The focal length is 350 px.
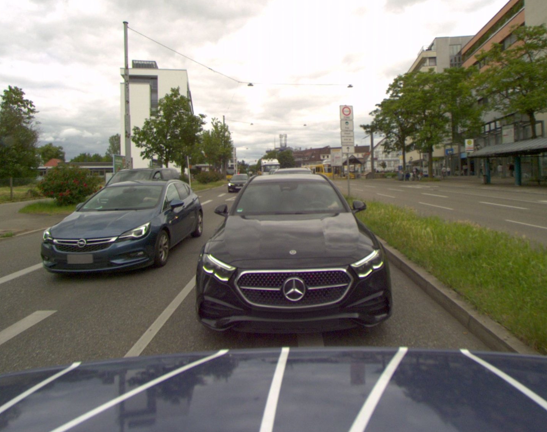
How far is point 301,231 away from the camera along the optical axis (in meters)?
4.07

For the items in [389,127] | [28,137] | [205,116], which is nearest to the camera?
[205,116]

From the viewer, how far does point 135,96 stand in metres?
72.4

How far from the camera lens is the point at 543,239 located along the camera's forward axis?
8.15 metres

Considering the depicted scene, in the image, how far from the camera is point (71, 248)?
17.0 ft

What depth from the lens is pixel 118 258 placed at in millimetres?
5196

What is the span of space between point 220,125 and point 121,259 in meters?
50.7

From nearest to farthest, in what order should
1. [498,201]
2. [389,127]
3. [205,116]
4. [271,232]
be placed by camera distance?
[271,232] < [498,201] < [205,116] < [389,127]

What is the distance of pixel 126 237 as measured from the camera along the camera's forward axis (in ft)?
17.7

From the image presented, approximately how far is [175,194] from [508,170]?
4631 cm

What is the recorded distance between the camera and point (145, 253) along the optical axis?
5.41m

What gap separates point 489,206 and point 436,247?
12.1m

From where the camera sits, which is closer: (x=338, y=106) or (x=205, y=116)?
(x=338, y=106)

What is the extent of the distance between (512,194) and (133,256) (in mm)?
24268

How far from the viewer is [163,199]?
21.7ft

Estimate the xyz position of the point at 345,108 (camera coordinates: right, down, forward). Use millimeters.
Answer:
(3004, -4504, 13948)

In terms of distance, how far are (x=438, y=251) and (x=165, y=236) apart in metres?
4.56

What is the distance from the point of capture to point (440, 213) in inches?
513

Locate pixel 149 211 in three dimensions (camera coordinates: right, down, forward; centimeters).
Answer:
(-239, -13, 691)

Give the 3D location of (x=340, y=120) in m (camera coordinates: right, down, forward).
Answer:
(2.81, -3.94, 13.88)

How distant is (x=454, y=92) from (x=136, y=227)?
37502 millimetres

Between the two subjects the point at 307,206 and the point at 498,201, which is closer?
the point at 307,206

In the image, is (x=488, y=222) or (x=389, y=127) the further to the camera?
(x=389, y=127)
